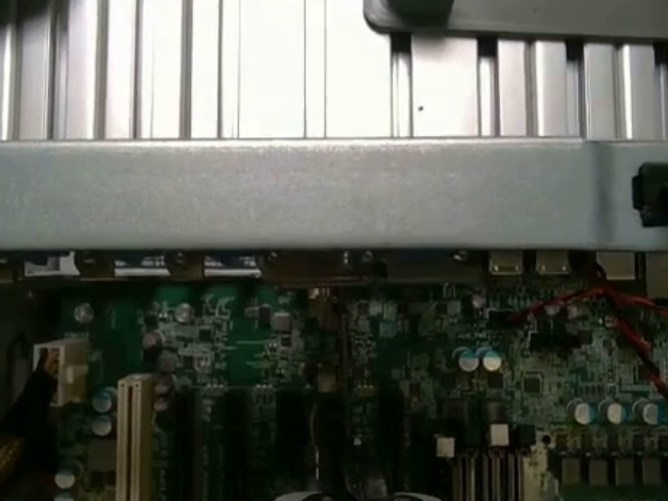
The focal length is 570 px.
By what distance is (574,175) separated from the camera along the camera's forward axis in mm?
85

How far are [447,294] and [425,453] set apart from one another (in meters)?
0.064

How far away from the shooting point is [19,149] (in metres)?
0.082

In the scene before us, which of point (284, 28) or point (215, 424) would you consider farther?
point (284, 28)

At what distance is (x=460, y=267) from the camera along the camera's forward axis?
0.125 meters

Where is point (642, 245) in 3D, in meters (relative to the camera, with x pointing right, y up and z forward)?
(0.046, 0.001, 0.086)

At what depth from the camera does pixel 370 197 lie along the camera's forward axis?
0.274 feet

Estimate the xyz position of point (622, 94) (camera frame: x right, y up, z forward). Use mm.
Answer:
(131, 71, 263)

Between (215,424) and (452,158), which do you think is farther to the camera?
(215,424)

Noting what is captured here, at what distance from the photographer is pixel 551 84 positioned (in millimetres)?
261

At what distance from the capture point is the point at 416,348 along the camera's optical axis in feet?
0.767

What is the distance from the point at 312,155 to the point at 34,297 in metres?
0.185

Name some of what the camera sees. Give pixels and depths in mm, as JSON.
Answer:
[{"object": "gpu", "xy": [315, 439], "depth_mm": 229}]

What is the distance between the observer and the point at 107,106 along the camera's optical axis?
253 millimetres

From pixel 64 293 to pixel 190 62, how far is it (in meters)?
0.116

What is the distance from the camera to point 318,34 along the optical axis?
10.18 inches

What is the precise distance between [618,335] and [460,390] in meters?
0.068

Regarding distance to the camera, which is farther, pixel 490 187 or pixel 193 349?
pixel 193 349
